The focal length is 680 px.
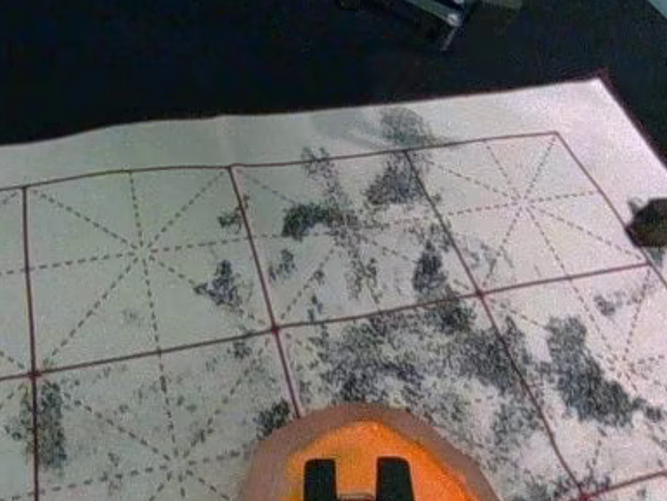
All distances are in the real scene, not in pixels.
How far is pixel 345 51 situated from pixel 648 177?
0.636 feet

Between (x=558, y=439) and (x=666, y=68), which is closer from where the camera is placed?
(x=558, y=439)

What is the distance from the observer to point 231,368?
0.914ft

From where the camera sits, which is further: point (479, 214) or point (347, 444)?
point (479, 214)

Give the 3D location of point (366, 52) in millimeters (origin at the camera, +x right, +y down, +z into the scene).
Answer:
(20, -123, 428)

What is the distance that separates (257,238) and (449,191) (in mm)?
107

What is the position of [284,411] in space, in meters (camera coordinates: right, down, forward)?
(-0.019, 0.064, 0.270)

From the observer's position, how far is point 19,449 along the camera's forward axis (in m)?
0.246

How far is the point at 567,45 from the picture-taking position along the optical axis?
0.463m

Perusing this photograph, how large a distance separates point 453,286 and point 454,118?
12.3cm

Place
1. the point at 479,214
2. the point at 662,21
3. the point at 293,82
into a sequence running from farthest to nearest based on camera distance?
the point at 662,21 → the point at 293,82 → the point at 479,214

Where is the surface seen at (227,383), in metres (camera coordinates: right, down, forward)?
(-0.043, 0.054, 0.274)

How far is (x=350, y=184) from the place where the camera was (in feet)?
1.160

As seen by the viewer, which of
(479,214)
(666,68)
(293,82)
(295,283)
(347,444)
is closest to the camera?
(347,444)

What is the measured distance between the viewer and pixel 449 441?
25.6 centimetres

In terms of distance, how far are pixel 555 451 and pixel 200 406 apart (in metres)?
0.143

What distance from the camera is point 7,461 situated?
24.2 centimetres

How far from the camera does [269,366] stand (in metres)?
0.281

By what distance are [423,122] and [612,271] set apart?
5.20 inches

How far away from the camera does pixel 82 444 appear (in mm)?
250

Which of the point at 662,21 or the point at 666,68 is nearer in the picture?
the point at 666,68

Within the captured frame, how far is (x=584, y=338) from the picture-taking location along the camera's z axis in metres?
0.310

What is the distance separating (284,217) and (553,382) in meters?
0.144
